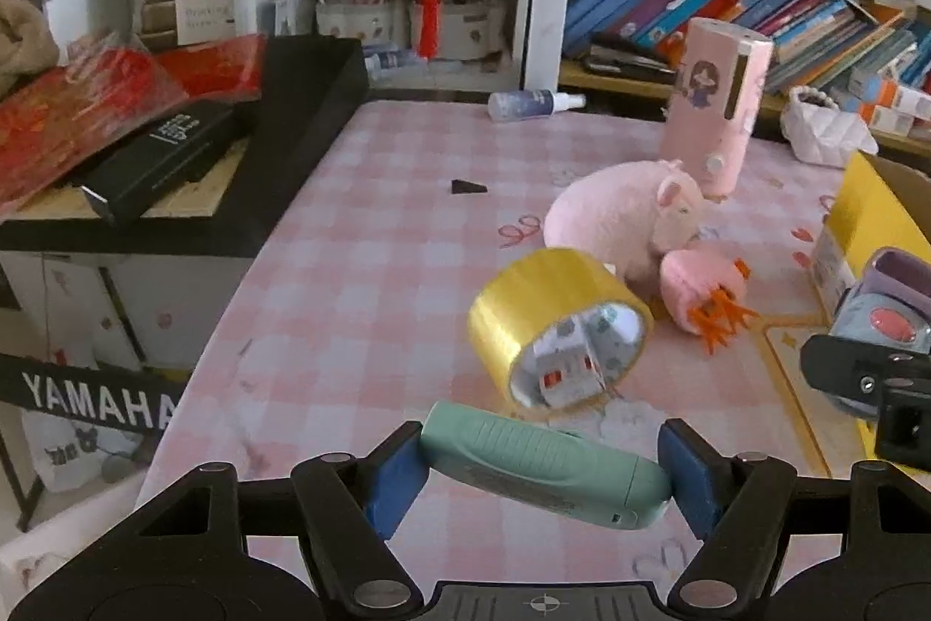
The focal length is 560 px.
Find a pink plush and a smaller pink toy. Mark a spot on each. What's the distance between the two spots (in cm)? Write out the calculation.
Pink plush: at (626, 215), depth ≈ 34.1 cm
Smaller pink toy: at (704, 285), depth ≈ 32.9 cm
Gap in the image plane ≈ 6.3 cm
Depth gap = 34.1 − 32.9 = 1.2 cm
Total distance = √(gap in the image plane² + depth gap²) = √(6.3² + 1.2²) = 6.4 cm
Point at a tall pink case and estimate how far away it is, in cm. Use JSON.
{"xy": [725, 60], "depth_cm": 43.8}
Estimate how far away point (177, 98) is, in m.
0.462
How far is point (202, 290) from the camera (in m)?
0.904
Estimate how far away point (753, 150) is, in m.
0.642
